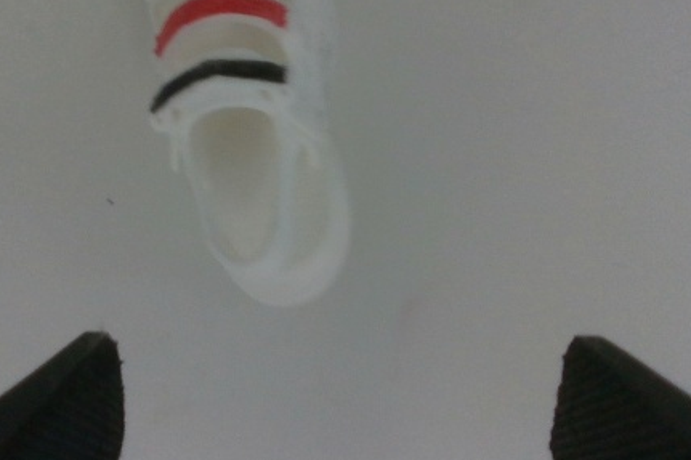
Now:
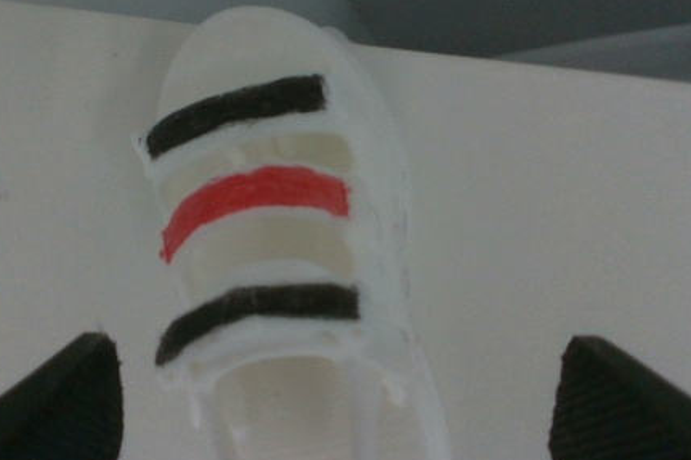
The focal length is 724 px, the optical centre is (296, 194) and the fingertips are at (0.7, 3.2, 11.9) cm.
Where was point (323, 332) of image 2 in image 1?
[262, 90]
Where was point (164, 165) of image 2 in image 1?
out of view
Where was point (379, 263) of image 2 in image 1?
[305, 65]
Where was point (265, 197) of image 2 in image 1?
[229, 8]
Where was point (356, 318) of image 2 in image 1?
[283, 82]
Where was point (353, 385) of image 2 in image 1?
[281, 133]
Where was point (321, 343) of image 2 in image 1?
[260, 97]
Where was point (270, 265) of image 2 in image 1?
[229, 49]
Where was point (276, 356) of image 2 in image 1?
[231, 107]
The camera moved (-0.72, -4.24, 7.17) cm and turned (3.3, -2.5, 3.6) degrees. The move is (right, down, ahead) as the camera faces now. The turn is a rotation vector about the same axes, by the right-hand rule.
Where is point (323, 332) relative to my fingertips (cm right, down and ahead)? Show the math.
In image 1: (262, 90)
Lens distortion: small
With the camera's turn undone = (262, 90) rotated by (-3.3, 2.5, -3.6) degrees = (289, 134)
Parallax in y = 134 - 332 = -198 px
Pixels from centre = 134 - 194 = -60 px
Depth = (focal length · move down - pixels from centre · move ahead) / parallax = (724 · (-4.24) - (-60) · 7.17) / (-198) = (-3069.76 - (-430.2)) / (-198) = -2639.56 / (-198) = 13.3 cm
Right of the camera = (x - centre x) · depth / focal length = (323 - 296) · 13.3 / 724 = 0.5 cm
Down from the camera = (y - centre y) · depth / focal length = (332 - 194) · 13.3 / 724 = 2.5 cm
From the fingertips = (right, down, depth) - fingertips = (0.5, 2.5, 13.3) - (0.7, 3.2, 11.9) = (-0.2, -0.7, 1.4) cm
Would closing now pinch that exact spot? no
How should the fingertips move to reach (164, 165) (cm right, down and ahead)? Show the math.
In image 1: out of view, so can't triangulate
Depth ≈ 16.4 cm
Right of the camera = (x - centre x) · depth / focal length = (164 - 296) · 16.4 / 724 = -3.0 cm
Down from the camera = (y - centre y) · depth / focal length = (165 - 194) · 16.4 / 724 = -0.7 cm
From the fingertips = (right, down, depth) - fingertips = (-3.0, -0.7, 16.4) - (0.7, 3.2, 11.9) = (-3.7, -3.9, 4.5) cm
Would closing now pinch that exact spot? no
